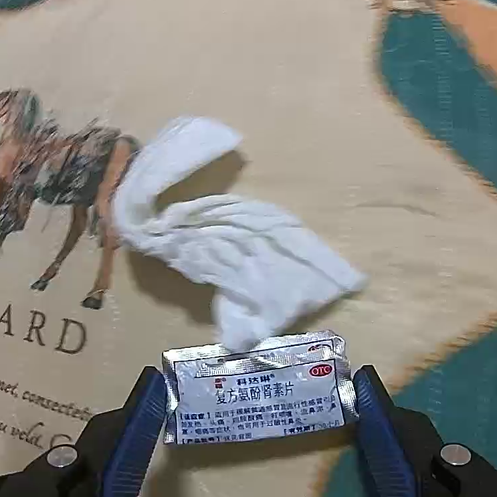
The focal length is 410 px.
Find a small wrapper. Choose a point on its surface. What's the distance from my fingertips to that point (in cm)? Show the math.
Where the fingertips would meet: pixel (262, 391), depth ≈ 12.9 cm
Small wrapper: pixel (291, 384), depth ≈ 11.5 cm
Forward = object depth - fingertip depth = 11.5 - 12.9 = -1.4 cm
Right of the fingertips ≈ 0.8 cm
Down from the fingertips ≈ -0.6 cm
Straight-line distance = √(forward² + right² + down²) = √((-1.4)² + 0.8² + (-0.6)²) = 1.7 cm
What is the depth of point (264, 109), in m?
0.16
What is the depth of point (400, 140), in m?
0.15
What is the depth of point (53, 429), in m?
0.13
